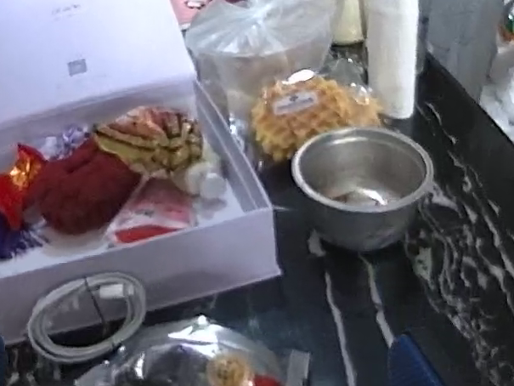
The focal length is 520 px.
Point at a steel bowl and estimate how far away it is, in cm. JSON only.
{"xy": [362, 183], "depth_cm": 39.4}
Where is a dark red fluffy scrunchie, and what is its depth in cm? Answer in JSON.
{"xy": [79, 190], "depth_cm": 39.4}
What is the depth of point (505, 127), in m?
1.630
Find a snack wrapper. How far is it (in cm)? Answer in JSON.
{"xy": [201, 367], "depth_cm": 25.6}
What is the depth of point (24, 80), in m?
0.504
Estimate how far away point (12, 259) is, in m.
0.402
